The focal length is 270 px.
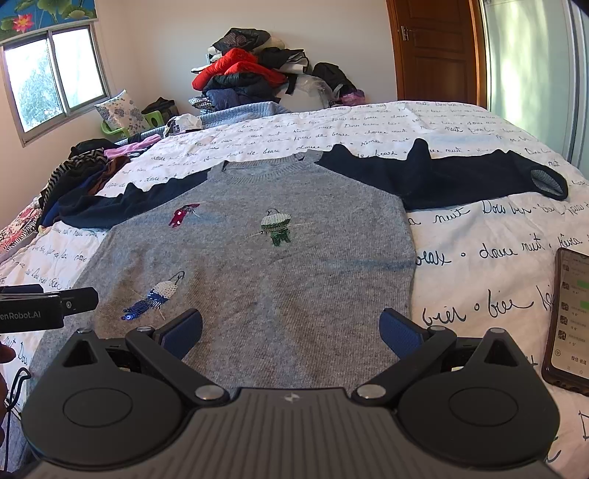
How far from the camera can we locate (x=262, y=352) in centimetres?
18.3

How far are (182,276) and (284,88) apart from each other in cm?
206.0

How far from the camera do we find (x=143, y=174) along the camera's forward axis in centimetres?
60.1

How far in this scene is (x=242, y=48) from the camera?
1663 millimetres

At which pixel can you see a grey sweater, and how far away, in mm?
[280, 280], 239 mm

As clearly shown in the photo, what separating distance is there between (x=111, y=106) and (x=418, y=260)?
2.680m

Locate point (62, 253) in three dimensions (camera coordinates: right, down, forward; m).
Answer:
(-0.436, 0.015, 0.390)

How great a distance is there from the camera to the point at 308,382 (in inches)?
6.17

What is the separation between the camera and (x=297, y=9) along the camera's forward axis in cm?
178.4

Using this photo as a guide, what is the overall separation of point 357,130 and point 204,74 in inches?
72.43

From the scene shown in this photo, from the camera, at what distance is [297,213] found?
1.058 ft

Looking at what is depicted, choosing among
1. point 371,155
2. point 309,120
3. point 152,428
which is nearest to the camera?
point 152,428

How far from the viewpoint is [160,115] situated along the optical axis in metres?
2.213

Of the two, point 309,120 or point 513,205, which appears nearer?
point 513,205

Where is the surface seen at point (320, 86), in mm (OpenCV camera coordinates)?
(225, -1241, 1881)

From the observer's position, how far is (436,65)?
1864mm

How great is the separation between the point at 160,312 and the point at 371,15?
8.831 ft

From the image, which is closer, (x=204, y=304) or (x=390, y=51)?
(x=204, y=304)

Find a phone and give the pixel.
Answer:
[571,317]
